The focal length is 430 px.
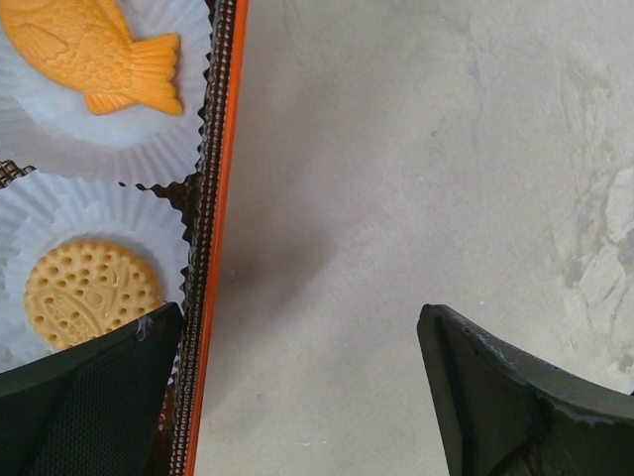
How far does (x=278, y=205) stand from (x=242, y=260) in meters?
0.029

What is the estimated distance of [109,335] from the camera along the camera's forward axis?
0.112m

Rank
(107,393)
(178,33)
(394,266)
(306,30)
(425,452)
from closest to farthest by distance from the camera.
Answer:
(107,393)
(178,33)
(306,30)
(394,266)
(425,452)

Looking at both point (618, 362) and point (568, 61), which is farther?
point (618, 362)

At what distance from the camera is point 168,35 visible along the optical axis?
15.3cm

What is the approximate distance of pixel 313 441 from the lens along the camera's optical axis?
21.3 cm

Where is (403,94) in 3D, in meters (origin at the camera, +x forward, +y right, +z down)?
(0.195, 0.040, -0.066)

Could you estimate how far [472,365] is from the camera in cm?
11.2

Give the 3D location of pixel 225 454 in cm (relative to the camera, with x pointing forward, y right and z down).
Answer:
(20.2, -4.3, 10.3)

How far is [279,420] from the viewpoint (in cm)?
20.6

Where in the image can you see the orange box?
[223,198]

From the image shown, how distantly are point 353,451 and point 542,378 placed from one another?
162mm

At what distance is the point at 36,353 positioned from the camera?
0.167m

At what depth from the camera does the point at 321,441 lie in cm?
21.4

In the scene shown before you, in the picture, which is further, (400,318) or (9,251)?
(400,318)

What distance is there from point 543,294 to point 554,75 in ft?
0.385

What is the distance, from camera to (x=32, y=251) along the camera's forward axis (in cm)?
16.2

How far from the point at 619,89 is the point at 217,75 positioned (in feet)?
0.707
